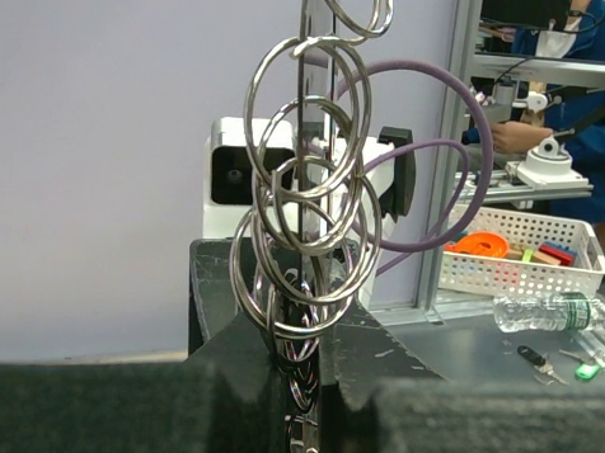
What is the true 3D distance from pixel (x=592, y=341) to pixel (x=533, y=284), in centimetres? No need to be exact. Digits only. 13
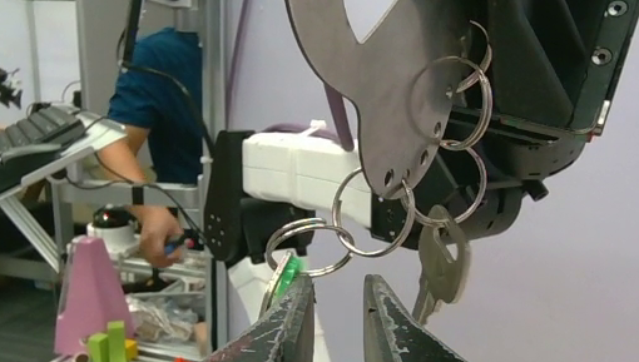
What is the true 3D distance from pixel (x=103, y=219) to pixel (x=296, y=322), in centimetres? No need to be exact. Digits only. 137
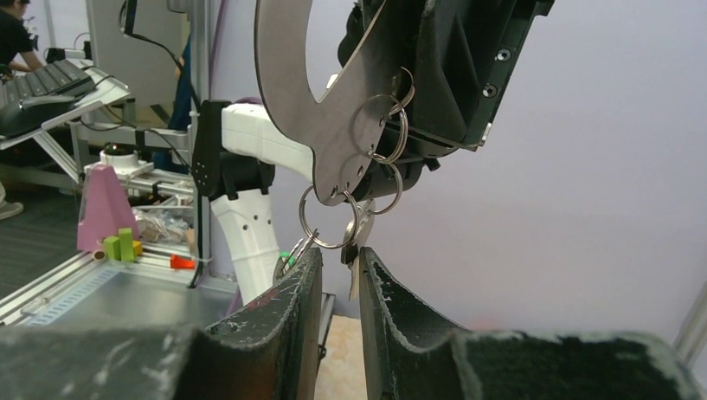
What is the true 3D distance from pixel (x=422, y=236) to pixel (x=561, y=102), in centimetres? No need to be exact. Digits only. 34
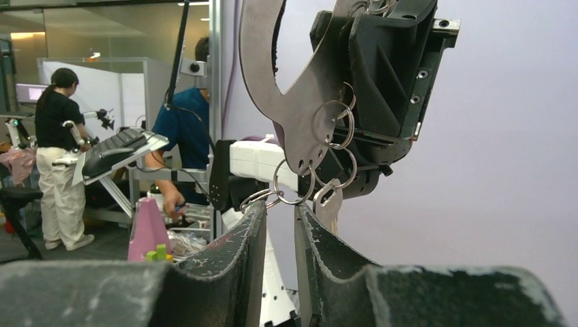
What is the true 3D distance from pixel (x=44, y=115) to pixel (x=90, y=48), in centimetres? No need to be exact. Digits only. 124
